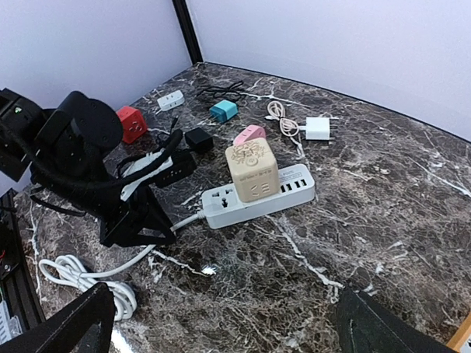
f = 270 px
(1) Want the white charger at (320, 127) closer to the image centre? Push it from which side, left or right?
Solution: Right
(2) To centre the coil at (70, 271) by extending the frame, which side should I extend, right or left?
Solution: Left
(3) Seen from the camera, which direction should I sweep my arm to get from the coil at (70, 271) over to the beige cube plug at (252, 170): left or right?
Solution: Right
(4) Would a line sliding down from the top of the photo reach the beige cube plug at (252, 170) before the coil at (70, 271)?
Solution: Yes
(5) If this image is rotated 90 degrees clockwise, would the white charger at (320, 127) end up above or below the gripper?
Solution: Below
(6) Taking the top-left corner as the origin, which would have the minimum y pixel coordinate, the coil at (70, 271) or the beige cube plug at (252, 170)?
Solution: The beige cube plug
